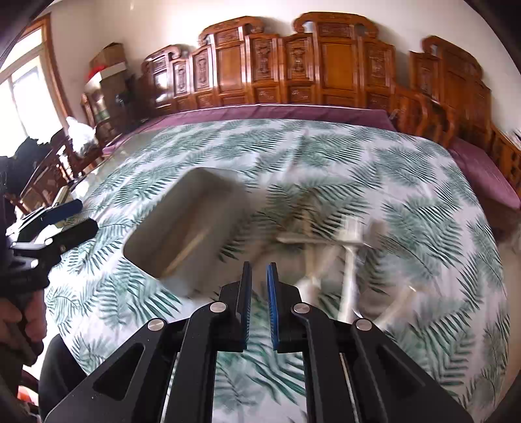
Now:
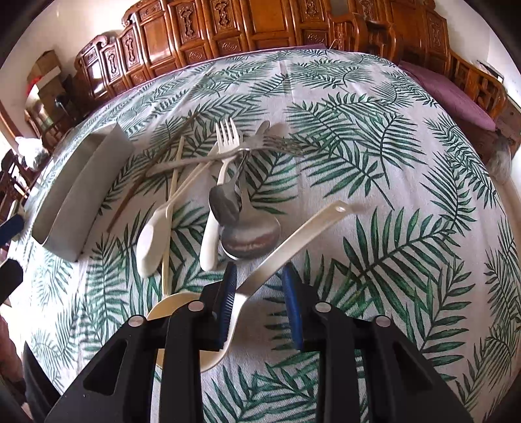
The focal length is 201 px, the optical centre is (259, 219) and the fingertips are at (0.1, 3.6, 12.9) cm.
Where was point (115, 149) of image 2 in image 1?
[240, 202]
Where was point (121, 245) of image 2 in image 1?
[259, 298]
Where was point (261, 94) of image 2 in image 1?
[362, 184]
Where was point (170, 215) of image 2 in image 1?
[320, 287]
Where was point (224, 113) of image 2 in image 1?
[337, 196]
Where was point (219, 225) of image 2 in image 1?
[354, 298]
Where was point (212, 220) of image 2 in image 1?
[350, 294]
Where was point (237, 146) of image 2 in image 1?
[360, 241]
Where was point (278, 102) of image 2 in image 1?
[376, 196]
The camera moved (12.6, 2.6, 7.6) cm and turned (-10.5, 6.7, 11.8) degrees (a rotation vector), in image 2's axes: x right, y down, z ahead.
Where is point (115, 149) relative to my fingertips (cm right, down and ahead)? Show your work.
Match in image 1: (240, 202)
Lens distortion: too large to triangulate
Depth by eye ≈ 21.6 cm
Right of the camera ≈ -20.1 cm
Down from the camera ≈ -9.8 cm
From the fingertips = (right, down, depth) − fingertips = (-20.1, -9.8, 21.6) − (0.1, 3.6, 12.9) = (-20.2, -13.4, 8.7) cm
Between the fingers? no
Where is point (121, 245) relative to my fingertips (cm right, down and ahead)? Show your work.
Match in image 1: (259, 298)
Lens distortion: too large to triangulate
Depth by eye ≈ 16.7 cm
Right of the camera ≈ -13.9 cm
Down from the camera ≈ 2.6 cm
From the fingertips = (right, down, depth) − fingertips = (-13.9, 2.6, 16.7) − (0.1, 3.6, 12.9) = (-14.0, -1.0, 3.8) cm
Between the fingers? no
